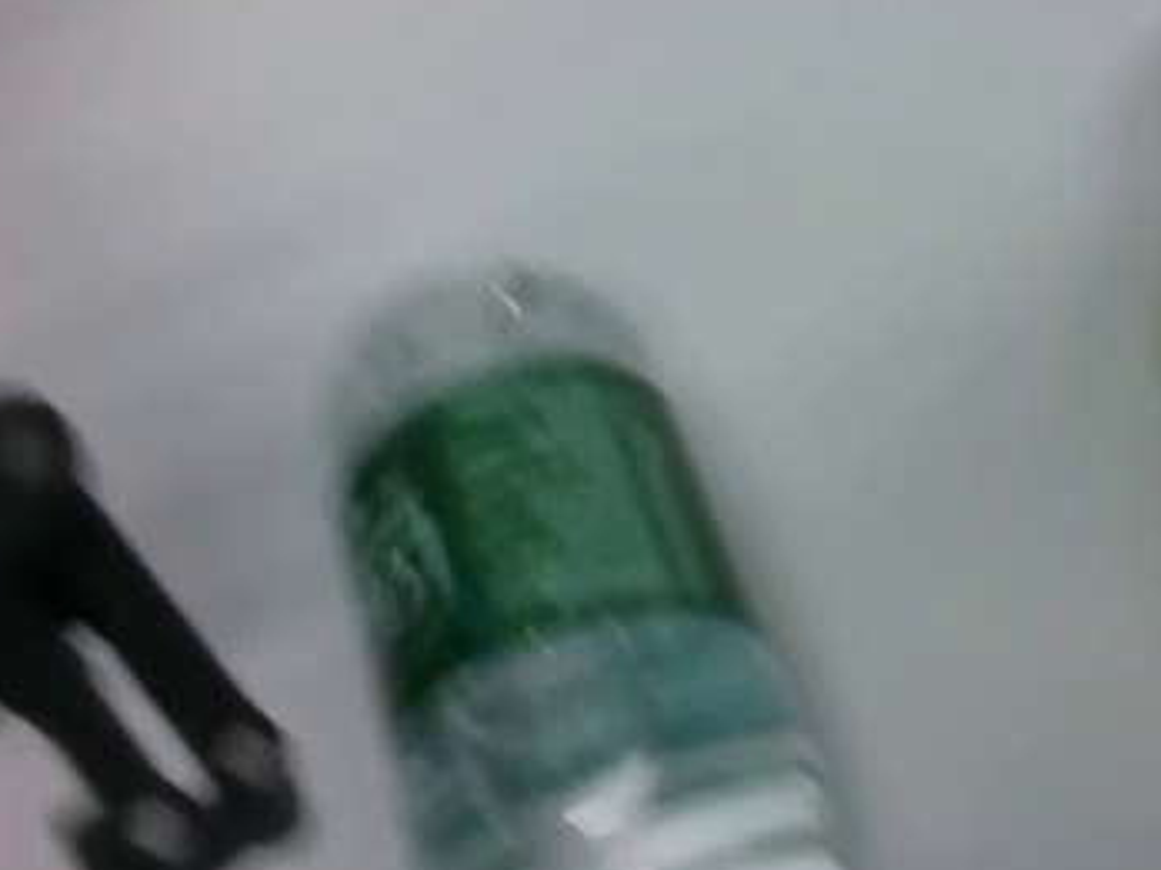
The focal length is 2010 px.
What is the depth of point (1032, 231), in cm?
38.8
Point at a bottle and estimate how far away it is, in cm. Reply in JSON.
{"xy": [598, 751], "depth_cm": 27.6}
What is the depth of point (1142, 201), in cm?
38.7
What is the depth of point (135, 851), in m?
0.224
